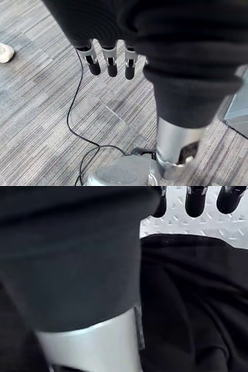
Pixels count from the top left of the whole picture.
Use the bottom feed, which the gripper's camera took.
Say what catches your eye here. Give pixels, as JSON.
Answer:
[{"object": "black cloth", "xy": [220, 326]}]

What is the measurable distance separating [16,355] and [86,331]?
4.7 centimetres

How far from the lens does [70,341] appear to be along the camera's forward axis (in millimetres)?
61

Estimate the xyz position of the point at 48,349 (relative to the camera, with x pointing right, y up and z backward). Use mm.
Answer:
(-18, -17, -64)

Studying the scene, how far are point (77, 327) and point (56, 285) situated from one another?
0.039ft

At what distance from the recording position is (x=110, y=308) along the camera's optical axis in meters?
0.059

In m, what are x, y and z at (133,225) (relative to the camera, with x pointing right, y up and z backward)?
(0.002, 0.012, -0.054)

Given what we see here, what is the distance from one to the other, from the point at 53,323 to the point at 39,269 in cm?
1.4

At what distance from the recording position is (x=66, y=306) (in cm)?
5.7

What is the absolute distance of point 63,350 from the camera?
63mm

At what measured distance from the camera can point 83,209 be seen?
0.158 feet

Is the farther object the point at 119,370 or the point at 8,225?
the point at 119,370

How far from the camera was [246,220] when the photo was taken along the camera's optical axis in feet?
0.539

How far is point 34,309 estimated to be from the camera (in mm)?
57

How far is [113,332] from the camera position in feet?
0.206
